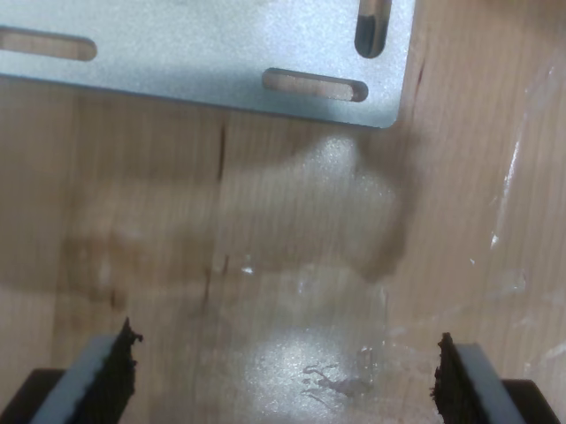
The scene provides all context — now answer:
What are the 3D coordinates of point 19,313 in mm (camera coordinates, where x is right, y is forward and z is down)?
(-76, 152, 29)

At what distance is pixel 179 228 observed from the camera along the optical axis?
156mm

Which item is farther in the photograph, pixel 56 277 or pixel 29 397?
pixel 56 277

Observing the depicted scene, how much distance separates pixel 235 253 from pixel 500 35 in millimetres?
103

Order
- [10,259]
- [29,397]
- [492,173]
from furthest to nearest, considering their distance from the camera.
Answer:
[492,173], [10,259], [29,397]

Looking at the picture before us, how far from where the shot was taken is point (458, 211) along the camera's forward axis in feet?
0.562

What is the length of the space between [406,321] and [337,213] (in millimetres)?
43

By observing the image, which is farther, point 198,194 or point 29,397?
point 198,194

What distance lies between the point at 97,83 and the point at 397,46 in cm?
8.3

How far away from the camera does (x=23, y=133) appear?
0.472ft

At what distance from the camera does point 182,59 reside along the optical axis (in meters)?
0.145

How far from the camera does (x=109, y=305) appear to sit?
6.17 inches

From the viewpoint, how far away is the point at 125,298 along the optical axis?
15.7cm

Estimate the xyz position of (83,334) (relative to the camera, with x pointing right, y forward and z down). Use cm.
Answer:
(-5.9, 15.7, 3.6)

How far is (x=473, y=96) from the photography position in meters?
0.166

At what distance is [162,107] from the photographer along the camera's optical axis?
15.0 cm

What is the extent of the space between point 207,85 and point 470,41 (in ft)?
0.261

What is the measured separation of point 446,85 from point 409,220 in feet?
0.139

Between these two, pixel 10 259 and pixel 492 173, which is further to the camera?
pixel 492 173

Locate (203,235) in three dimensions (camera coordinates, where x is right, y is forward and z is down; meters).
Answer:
(-0.025, 0.158, 0.007)

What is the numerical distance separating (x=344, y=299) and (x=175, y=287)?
0.171ft

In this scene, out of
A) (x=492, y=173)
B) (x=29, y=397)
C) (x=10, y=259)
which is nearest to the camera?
(x=29, y=397)

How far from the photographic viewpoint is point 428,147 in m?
0.166
